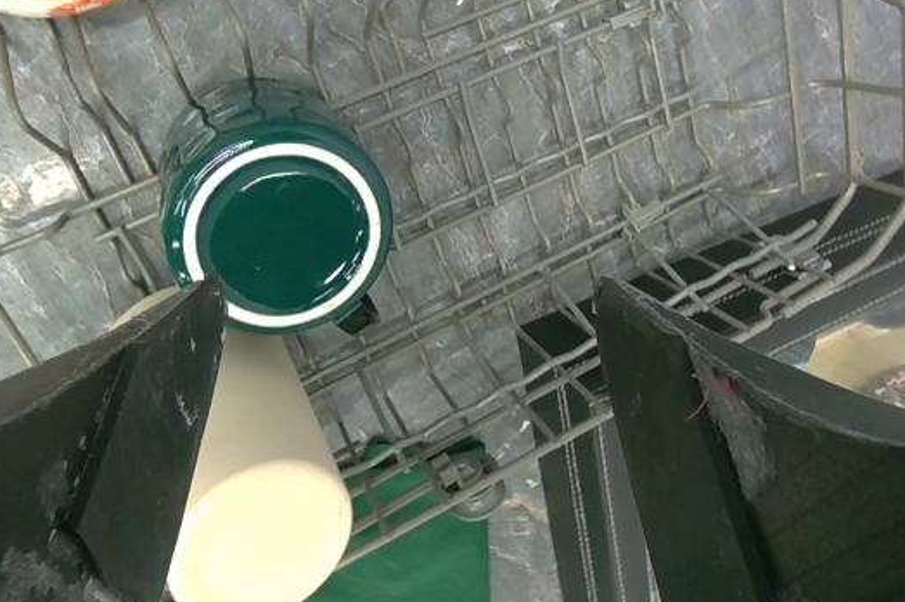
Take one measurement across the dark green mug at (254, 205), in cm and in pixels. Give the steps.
True size ≈ 7.9 cm
Endpoints: (161, 205), (390, 205)
Apparent size = 390 − 161 = 229 px
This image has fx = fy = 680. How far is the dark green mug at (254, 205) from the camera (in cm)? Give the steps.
Distance = focal length × true size ÷ apparent size = 680 × 7.9 ÷ 229 = 23.5 cm
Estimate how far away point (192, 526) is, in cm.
20.2
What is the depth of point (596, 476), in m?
0.362
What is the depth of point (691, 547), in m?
0.099
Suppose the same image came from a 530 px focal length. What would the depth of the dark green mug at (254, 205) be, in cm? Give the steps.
Distance = focal length × true size ÷ apparent size = 530 × 7.9 ÷ 229 = 18.3 cm
